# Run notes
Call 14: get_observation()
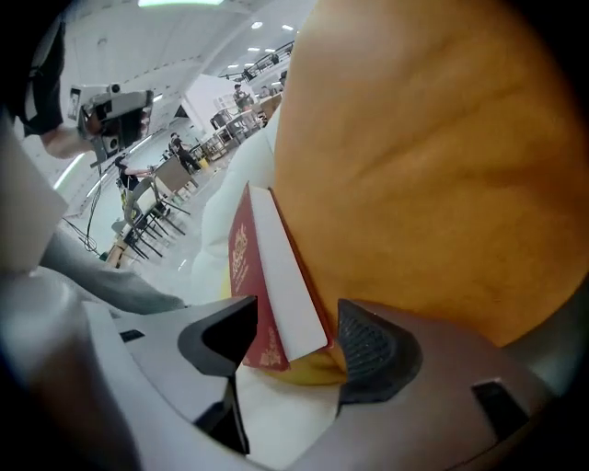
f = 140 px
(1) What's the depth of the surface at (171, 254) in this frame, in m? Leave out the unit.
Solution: 1.07
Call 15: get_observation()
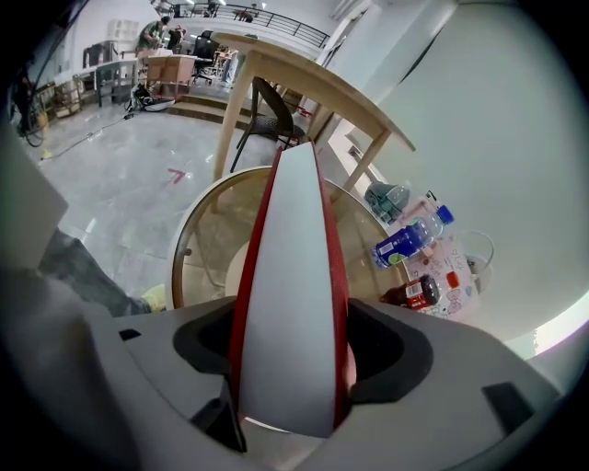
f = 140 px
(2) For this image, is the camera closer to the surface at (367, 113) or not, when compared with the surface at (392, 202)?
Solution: yes
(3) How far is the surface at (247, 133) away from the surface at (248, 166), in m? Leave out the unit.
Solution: 0.31
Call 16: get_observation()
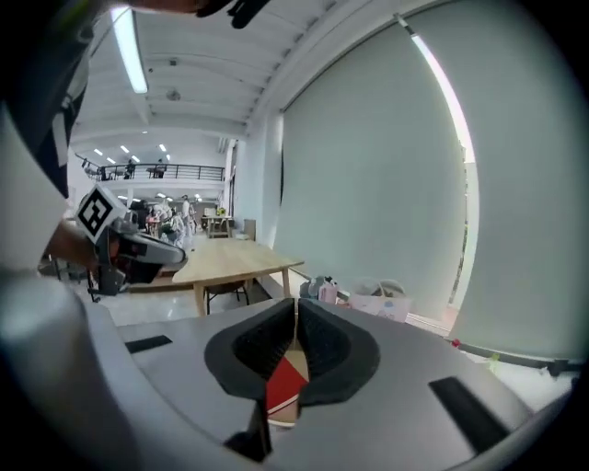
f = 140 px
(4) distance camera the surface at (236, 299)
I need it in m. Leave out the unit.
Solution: 1.60
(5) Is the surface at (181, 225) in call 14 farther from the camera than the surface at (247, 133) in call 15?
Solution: yes
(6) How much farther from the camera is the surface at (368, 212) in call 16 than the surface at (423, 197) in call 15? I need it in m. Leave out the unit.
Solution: 0.39
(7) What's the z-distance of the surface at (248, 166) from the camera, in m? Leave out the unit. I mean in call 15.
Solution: 1.08
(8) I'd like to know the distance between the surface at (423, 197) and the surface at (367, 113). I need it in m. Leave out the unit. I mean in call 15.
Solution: 0.35
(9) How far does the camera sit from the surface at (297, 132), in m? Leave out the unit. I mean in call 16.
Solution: 1.32
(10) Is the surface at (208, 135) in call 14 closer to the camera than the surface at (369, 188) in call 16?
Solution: no
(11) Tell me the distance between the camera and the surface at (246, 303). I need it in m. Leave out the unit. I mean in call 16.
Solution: 1.54
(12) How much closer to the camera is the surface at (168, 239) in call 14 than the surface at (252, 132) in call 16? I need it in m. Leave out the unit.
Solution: 0.77
